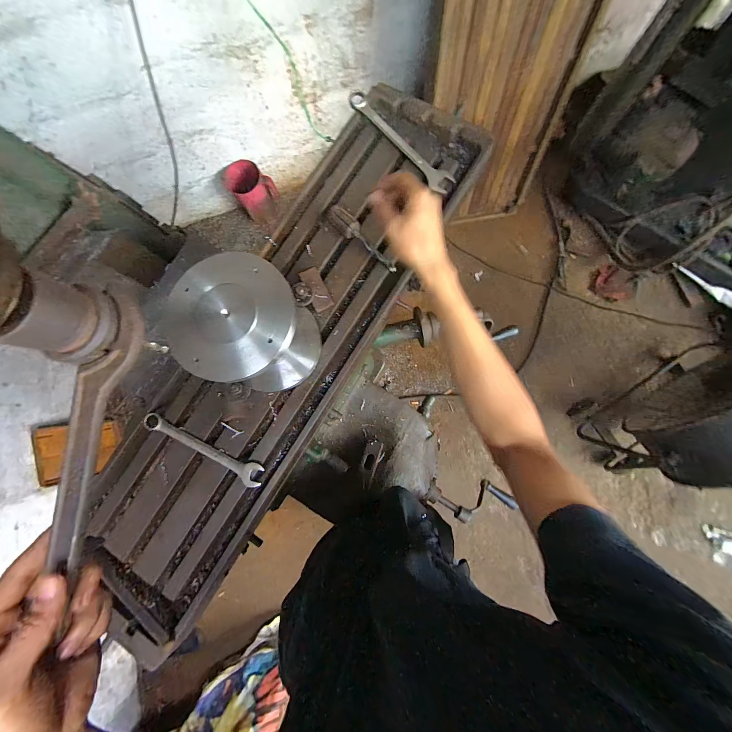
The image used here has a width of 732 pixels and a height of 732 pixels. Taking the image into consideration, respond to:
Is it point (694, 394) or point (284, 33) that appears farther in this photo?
point (694, 394)

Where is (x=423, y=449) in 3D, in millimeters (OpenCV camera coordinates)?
(126, 182, 685)

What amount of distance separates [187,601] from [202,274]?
0.502 meters

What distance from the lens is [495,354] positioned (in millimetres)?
388

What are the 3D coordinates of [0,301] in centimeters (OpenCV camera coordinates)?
(-18.1, -3.2, 15.5)

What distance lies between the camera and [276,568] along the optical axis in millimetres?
1378

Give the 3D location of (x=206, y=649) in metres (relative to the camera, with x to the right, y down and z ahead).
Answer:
(-0.652, 1.158, 1.280)

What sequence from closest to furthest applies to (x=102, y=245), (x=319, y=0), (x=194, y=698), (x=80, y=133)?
(x=102, y=245), (x=319, y=0), (x=80, y=133), (x=194, y=698)

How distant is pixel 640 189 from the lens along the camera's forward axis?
1.220 metres

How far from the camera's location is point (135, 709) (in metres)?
1.190

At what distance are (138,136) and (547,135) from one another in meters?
1.540

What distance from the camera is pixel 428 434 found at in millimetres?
696

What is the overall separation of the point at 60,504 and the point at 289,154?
5.357 feet

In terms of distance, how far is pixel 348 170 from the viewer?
0.599 m

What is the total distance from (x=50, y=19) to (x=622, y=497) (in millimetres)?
2533

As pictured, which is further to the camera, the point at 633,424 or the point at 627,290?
the point at 627,290

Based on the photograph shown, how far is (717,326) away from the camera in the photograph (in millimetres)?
1424

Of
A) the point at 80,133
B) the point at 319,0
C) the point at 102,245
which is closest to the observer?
the point at 102,245

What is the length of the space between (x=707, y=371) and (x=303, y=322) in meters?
1.571

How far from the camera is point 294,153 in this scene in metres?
1.445

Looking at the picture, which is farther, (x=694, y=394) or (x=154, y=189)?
(x=154, y=189)

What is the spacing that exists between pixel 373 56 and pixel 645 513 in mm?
2145

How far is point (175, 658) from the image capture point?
1259 mm
